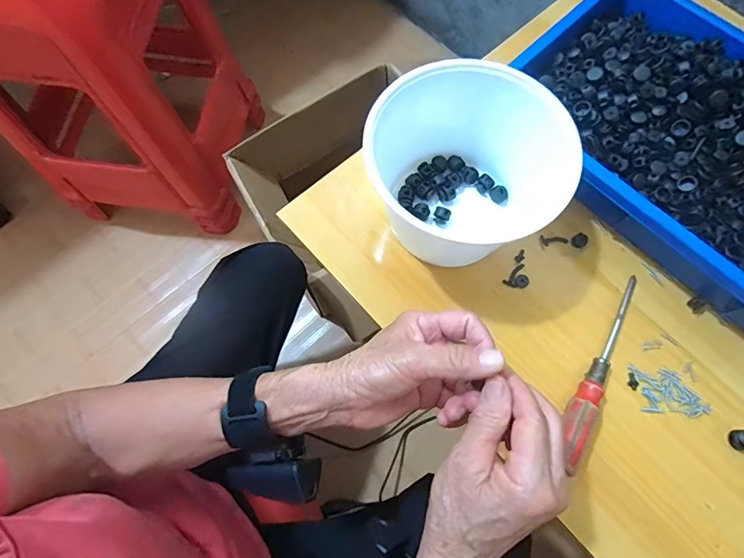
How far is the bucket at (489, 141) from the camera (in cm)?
39.3
